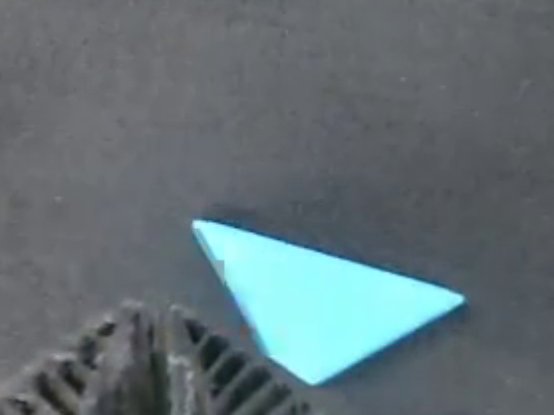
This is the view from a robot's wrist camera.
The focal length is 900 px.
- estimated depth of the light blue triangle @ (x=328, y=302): 0.159 meters
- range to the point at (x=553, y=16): 0.173 meters
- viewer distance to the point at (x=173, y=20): 0.163 meters
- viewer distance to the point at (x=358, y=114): 0.168 meters
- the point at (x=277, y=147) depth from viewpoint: 0.166 meters
